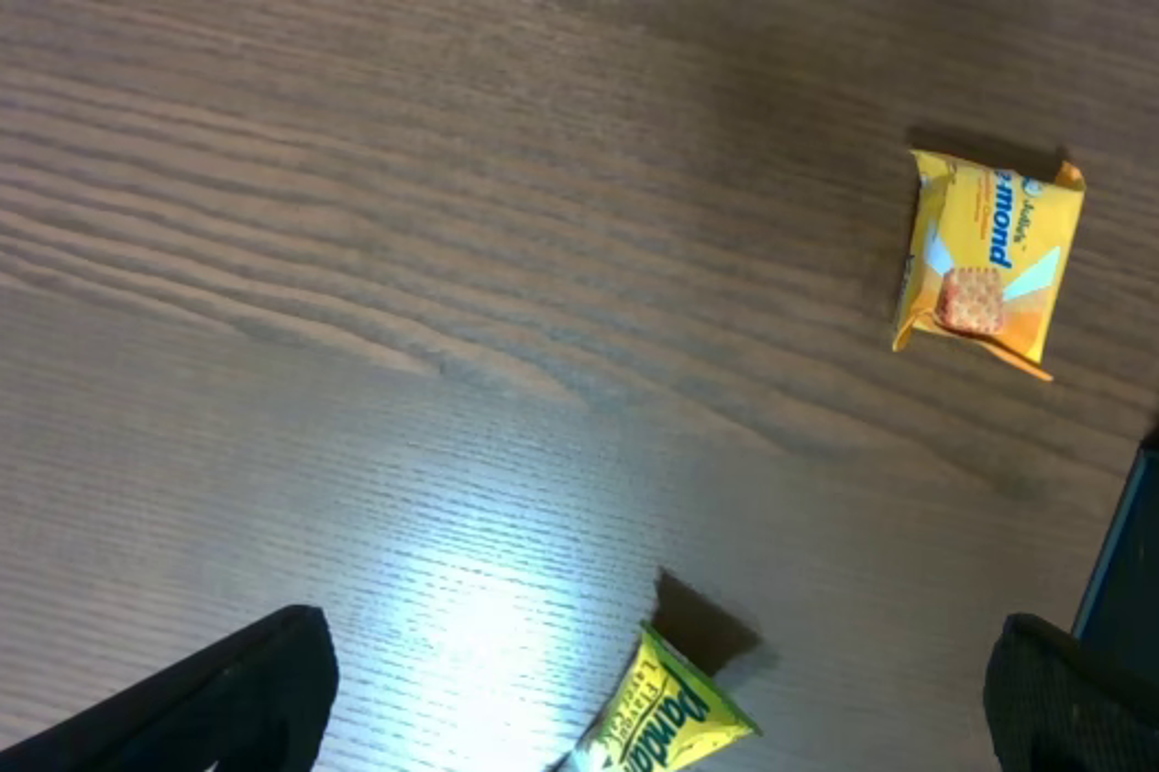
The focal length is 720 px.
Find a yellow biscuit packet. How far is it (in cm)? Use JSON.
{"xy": [995, 218], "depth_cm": 24.1}
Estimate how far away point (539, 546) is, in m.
0.279
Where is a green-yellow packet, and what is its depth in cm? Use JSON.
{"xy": [667, 722], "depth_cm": 25.0}
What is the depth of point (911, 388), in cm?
27.4
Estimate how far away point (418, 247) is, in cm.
26.8
